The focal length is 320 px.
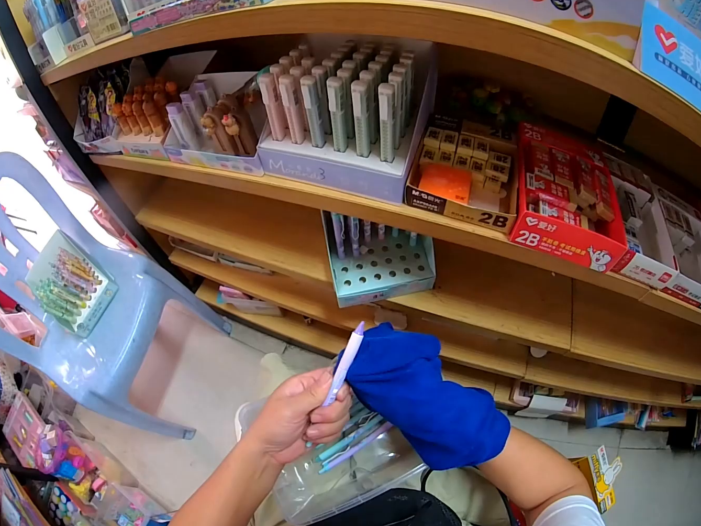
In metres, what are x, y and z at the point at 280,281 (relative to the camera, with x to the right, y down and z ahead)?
(-0.159, 0.043, 0.726)

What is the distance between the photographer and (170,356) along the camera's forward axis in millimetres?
973

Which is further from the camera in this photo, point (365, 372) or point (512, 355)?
point (512, 355)

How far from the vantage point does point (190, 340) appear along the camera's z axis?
98.8cm

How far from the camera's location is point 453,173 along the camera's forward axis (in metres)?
0.308

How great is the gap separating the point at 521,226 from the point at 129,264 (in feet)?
2.503

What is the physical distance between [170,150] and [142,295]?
14.65 inches

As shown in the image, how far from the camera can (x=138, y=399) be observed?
0.926 meters

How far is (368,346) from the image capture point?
27.6 centimetres

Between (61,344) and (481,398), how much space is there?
872mm

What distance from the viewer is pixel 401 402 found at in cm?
26.1

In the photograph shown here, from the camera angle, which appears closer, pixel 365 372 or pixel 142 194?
pixel 365 372

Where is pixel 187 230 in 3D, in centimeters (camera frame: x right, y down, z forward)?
(-33.0, -6.4, 59.6)

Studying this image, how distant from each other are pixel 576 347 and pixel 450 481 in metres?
0.289

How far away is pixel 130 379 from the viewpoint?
0.519 metres

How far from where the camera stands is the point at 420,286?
1.537 feet

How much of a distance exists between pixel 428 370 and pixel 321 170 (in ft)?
0.712

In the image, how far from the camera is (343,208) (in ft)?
1.085

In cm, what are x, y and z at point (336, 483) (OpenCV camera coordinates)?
(-1.2, 31.9, 38.7)

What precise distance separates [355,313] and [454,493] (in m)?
0.419
